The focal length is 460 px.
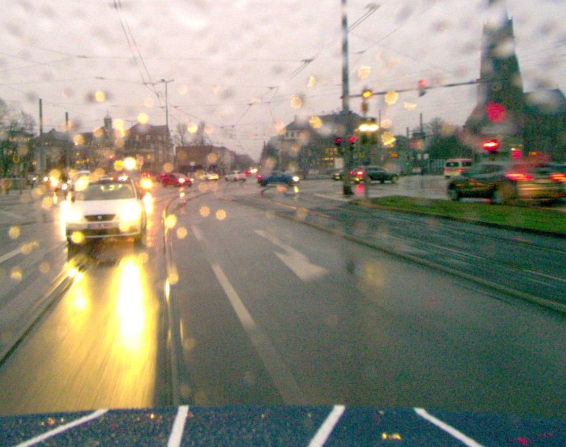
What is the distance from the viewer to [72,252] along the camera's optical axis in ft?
31.2

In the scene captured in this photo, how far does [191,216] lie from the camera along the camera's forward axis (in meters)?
16.9

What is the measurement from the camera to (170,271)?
7.78 metres

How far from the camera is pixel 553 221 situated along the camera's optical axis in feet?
43.7

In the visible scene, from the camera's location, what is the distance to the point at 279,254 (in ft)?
30.3

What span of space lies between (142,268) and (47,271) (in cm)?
168

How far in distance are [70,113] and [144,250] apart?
5947cm

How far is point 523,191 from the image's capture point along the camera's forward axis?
1681 cm

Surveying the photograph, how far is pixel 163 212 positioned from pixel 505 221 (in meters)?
11.6

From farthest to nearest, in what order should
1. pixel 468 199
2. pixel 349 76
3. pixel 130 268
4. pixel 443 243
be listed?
pixel 349 76 → pixel 468 199 → pixel 443 243 → pixel 130 268

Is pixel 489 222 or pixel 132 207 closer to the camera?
pixel 132 207

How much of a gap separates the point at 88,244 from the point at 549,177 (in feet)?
47.8

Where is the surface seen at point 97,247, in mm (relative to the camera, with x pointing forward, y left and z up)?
(9760, 4191, -561)

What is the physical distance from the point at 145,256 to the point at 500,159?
51.9 metres

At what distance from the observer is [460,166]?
180ft

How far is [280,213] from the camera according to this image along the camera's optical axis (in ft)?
56.6

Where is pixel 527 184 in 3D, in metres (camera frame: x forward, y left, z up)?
(16.80, -7.49, 1.35)

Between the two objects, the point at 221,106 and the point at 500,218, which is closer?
the point at 500,218

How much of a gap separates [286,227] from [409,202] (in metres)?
8.24

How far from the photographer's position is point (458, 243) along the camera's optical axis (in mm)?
10421

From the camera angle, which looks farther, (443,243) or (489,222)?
(489,222)

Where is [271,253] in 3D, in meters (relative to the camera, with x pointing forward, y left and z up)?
(9.46, 0.35, -0.58)

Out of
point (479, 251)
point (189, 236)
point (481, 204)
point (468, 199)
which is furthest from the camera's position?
point (468, 199)
